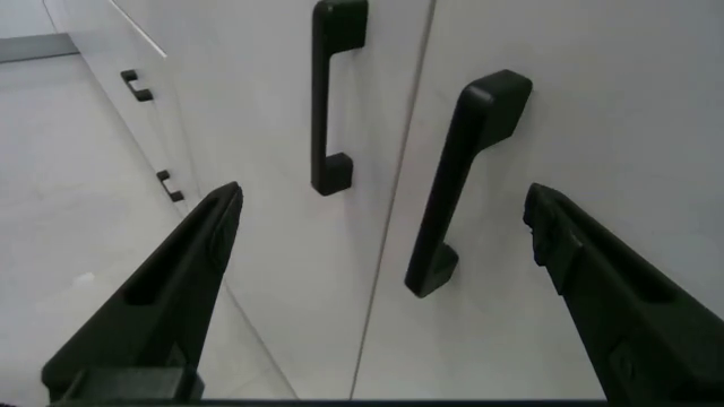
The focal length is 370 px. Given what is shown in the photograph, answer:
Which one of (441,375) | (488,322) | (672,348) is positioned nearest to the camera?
(672,348)

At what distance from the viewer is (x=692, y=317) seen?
0.228ft

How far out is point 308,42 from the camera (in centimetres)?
19.4

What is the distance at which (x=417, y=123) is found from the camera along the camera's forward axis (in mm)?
158

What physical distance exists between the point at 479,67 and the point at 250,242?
0.381m

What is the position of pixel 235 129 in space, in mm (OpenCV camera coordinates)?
(-113, -69, 337)

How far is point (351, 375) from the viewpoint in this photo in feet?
1.112

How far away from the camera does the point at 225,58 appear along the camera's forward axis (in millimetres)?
294

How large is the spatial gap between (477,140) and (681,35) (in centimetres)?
5.2

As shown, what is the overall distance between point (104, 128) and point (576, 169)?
1404mm

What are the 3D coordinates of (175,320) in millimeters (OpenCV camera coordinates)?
(-38, 24, 76)

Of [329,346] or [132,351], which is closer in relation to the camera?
[132,351]

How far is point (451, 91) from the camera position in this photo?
141 millimetres

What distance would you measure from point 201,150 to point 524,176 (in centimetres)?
44.1

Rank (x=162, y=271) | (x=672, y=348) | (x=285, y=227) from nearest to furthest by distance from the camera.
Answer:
(x=672, y=348) → (x=162, y=271) → (x=285, y=227)

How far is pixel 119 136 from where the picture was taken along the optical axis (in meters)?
1.155

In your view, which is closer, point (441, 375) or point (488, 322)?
point (488, 322)

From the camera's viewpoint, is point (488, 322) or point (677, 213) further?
point (488, 322)

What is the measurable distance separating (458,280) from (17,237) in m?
1.097

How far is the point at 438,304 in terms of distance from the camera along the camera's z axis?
0.647 feet

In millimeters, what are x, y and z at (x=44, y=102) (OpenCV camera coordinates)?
(-1082, -355, 1258)

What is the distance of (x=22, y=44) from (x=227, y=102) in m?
1.696

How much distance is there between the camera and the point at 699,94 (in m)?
0.087
